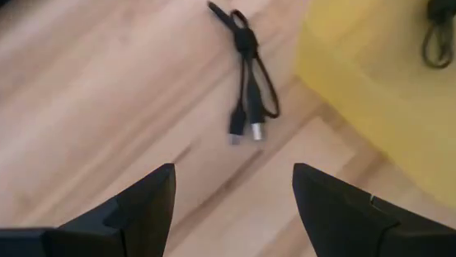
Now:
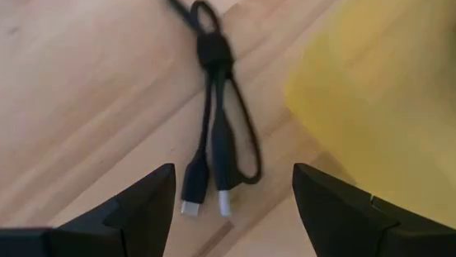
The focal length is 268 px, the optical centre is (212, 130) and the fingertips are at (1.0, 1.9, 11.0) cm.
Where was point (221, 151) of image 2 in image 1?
[253, 99]
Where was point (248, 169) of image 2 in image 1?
[271, 109]
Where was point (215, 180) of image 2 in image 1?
[250, 120]
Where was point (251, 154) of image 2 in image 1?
[272, 101]
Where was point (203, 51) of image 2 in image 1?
[238, 41]
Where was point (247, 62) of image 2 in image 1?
[267, 46]
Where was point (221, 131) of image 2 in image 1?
[252, 89]
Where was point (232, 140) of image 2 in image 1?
[259, 94]
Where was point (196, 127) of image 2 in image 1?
[236, 87]
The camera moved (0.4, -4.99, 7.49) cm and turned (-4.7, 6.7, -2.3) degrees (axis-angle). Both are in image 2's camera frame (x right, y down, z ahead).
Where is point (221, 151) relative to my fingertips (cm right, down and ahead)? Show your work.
Same point in image 1: (253, 99)
Lens distortion: small
With the camera's turn undone = (253, 99) rotated by (4.7, -6.7, 2.3) degrees = (223, 78)
Parallax in y = 78 − 151 = -73 px
Pixels from centre = 78 − 130 = -52 px
Depth = (focal length × move down − pixels from centre × move ahead) / parallax = (268 × (-4.99) − (-52) × 7.49) / (-73) = (-1337.32 − (-389.48)) / (-73) = -947.84 / (-73) = 13.0 cm
Right of the camera = (x − centre x) × depth / focal length = (221 − 212) × 13.0 / 268 = 0.4 cm
Down from the camera = (y − centre y) × depth / focal length = (151 − 130) × 13.0 / 268 = 1.0 cm
Offset = (right, down, depth) − fingertips = (0.4, 1.0, 13.0) − (1.0, 1.9, 11.0) = (-0.6, -0.9, 2.0) cm
Would closing now pinch that exact spot? no
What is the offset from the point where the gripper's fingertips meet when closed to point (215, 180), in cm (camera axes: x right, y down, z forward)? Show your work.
Same point in image 1: (250, 120)
Lens distortion: small
With the camera's turn undone = (250, 120) rotated by (4.7, -6.7, 2.3) degrees = (219, 99)
Parallax in y = 99 − 180 = -81 px
Pixels from centre = 99 − 130 = -31 px
Depth = (focal length × move down − pixels from centre × move ahead) / parallax = (268 × (-4.99) − (-31) × 7.49) / (-81) = (-1337.32 − (-232.19)) / (-81) = -1105.13 / (-81) = 13.6 cm
Right of the camera = (x − centre x) × depth / focal length = (215 − 212) × 13.6 / 268 = 0.2 cm
Down from the camera = (y − centre y) × depth / focal length = (180 − 130) × 13.6 / 268 = 2.5 cm
Offset = (right, down, depth) − fingertips = (0.2, 2.5, 13.6) − (1.0, 1.9, 11.0) = (-0.8, 0.6, 2.6) cm
Would closing now pinch that exact spot? no
